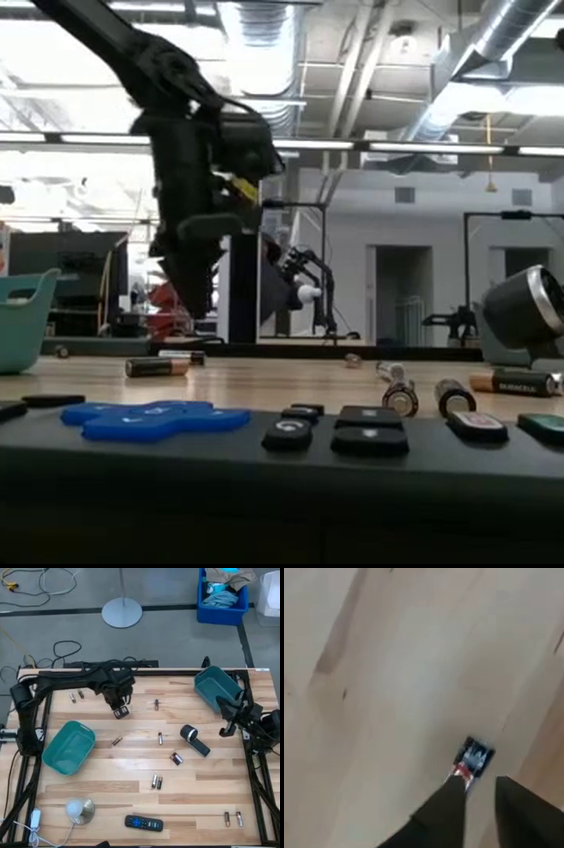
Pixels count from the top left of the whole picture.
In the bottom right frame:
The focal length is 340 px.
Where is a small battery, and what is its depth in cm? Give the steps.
Pixel: (470, 758)
Opposite edges: (456, 757), (483, 772)
Span in the image = sqrt((483 - 456)^2 + (772 - 757)^2) = 31 px
Real span: about 1.3 cm
Depth = focal length * real span / span in the image = 340 * 1.3 / 31 = 14.3 cm
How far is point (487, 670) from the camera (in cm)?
14.8
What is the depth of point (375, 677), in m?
0.149
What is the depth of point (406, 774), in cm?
15.7
